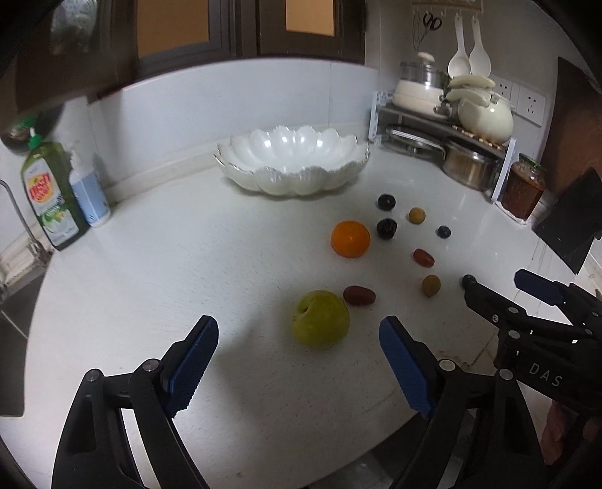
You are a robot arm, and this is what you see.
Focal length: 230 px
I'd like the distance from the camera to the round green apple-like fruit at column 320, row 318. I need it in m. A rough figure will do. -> Estimated at 0.17 meters.
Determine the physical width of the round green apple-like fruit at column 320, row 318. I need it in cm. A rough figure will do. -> Roughly 4 centimeters.
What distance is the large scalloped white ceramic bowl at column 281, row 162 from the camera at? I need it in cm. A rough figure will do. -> The camera is 47 centimeters from the large scalloped white ceramic bowl at column 281, row 162.
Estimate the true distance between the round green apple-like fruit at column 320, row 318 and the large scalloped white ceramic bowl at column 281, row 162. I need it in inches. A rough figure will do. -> The distance is about 16 inches.
